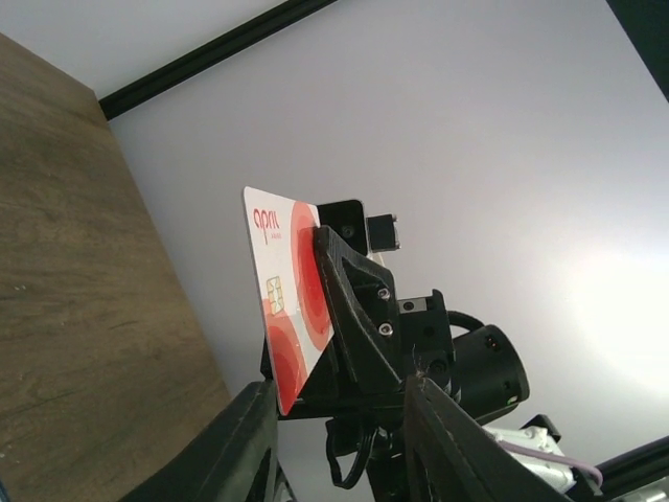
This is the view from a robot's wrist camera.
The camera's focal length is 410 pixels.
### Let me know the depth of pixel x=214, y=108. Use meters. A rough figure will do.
That's 0.81 m.

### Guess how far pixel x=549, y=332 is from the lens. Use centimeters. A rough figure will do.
Maybe 74 cm.

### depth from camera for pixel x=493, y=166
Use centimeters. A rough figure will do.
About 76 cm from the camera.

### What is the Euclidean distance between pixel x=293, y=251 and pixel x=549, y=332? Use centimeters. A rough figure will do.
That's roughly 75 cm.

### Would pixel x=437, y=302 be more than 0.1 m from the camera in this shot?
yes

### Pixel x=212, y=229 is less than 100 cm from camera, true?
yes

